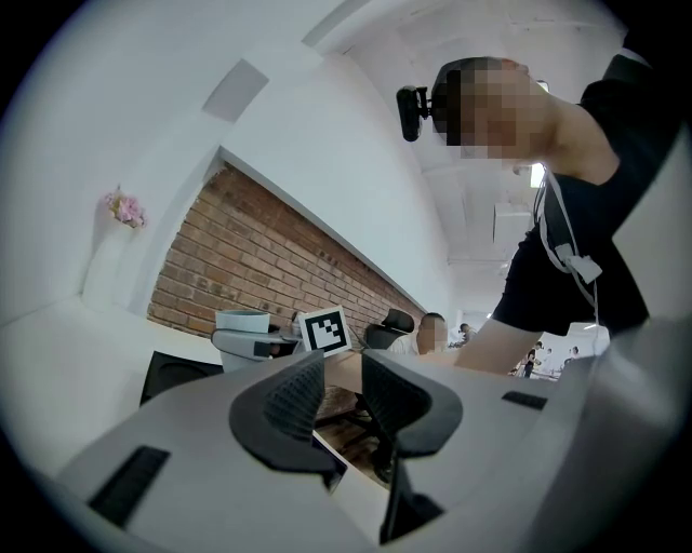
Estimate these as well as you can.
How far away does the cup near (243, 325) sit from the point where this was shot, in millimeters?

around 203 millimeters

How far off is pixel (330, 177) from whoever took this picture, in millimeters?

around 783 millimeters

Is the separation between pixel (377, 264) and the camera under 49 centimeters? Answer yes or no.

no

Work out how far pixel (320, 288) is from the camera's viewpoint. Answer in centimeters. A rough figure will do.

around 96 centimeters

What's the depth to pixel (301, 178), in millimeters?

around 667 millimeters

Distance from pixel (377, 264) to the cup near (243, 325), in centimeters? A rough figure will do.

around 104 centimeters

